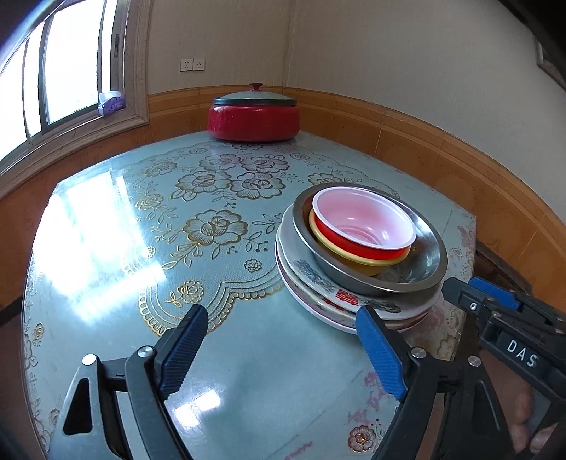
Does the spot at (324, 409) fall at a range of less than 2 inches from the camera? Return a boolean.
False
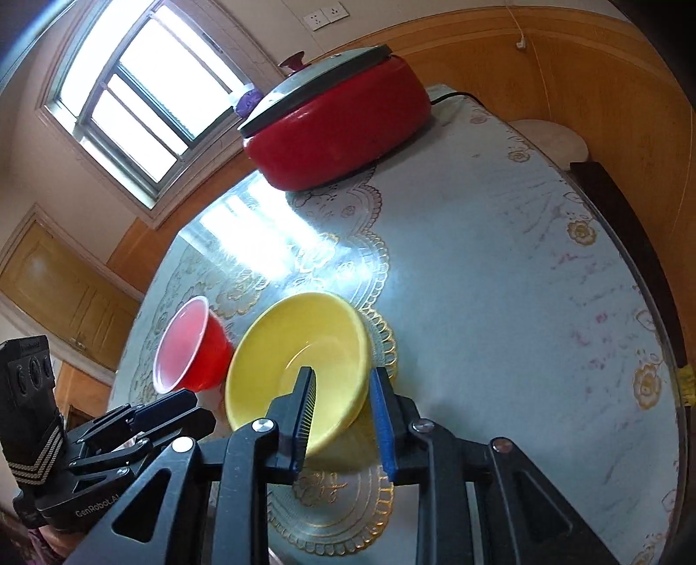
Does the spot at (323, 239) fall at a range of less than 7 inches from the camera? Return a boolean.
False
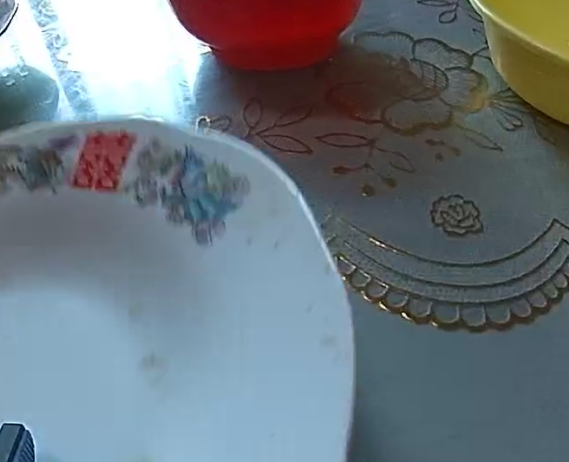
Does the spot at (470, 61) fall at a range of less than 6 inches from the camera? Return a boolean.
False
